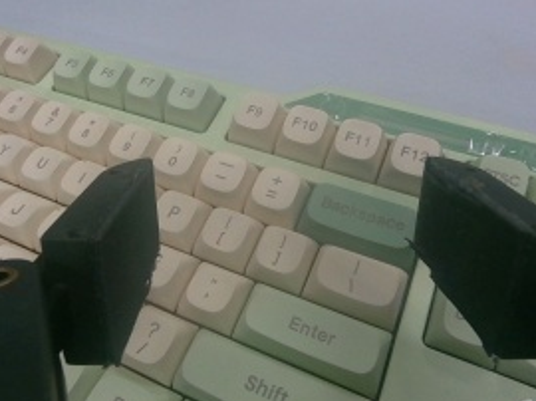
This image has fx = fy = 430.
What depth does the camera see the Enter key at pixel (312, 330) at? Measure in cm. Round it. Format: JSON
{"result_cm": 12}
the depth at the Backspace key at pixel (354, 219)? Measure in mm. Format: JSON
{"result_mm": 130}
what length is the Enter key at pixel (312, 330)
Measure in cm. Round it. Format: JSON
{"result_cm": 4}
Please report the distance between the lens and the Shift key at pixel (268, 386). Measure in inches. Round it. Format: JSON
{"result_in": 4}
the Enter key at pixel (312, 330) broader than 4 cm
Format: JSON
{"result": false}
